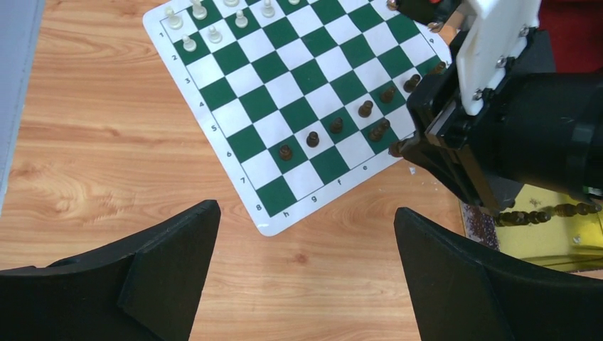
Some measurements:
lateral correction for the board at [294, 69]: left
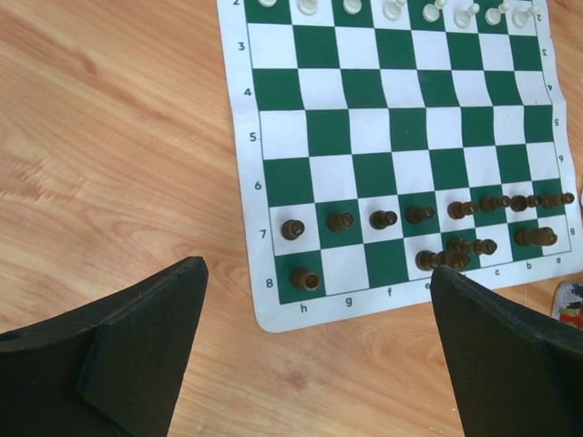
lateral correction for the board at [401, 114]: right
